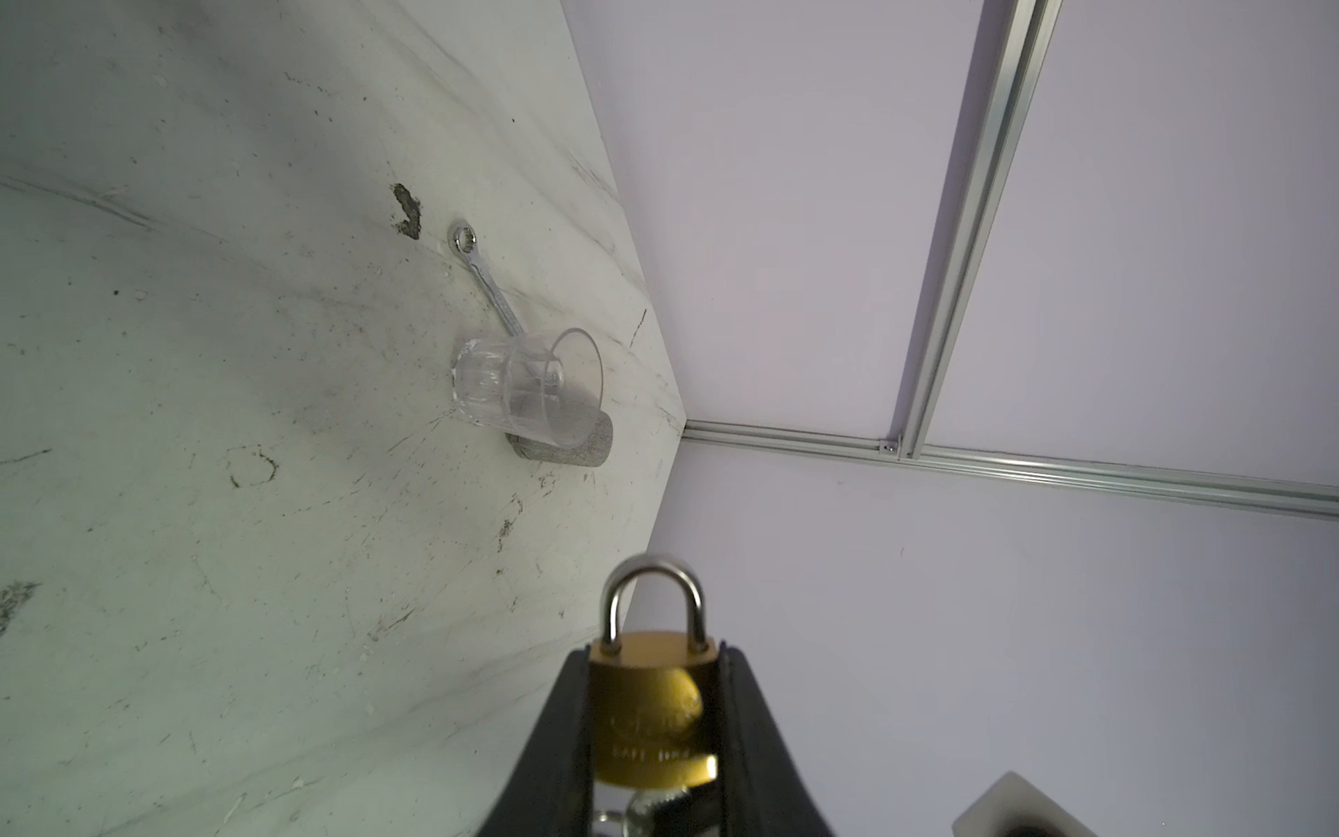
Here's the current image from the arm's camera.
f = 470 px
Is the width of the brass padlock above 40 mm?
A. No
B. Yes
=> A
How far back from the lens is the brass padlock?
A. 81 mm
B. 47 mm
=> A
